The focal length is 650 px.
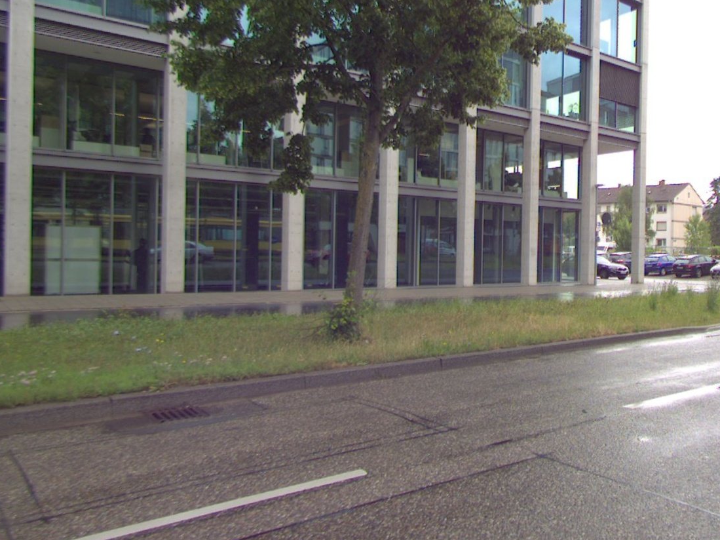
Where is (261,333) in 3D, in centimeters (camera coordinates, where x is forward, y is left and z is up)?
(1124, 159, -102)

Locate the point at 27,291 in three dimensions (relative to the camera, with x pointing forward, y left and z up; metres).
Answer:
(19.84, 9.12, -0.55)

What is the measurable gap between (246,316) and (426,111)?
5.47m

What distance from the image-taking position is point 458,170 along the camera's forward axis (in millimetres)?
25617

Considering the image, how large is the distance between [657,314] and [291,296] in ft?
33.7

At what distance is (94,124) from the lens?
96.9 ft

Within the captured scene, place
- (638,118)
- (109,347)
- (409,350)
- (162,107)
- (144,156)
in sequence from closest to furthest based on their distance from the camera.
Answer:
(409,350) → (109,347) → (162,107) → (144,156) → (638,118)

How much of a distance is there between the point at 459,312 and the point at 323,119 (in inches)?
199

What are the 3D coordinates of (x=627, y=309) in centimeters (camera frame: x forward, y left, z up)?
(1457, -628, -91)

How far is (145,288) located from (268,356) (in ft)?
51.0

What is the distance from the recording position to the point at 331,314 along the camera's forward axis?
10.1m

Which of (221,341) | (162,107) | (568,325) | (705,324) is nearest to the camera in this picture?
(221,341)

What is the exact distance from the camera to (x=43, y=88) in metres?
30.9

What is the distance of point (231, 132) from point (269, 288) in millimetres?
12361

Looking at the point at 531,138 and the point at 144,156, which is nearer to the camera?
the point at 144,156

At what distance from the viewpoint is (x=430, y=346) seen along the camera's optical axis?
9.20 metres

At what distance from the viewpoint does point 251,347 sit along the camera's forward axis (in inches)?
370

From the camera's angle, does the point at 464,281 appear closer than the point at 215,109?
No

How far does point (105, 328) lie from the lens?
11144 millimetres

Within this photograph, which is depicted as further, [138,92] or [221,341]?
[138,92]

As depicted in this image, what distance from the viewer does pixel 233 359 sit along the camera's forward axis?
8.52 metres

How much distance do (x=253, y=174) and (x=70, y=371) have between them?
15.5 metres

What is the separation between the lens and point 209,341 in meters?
10.2
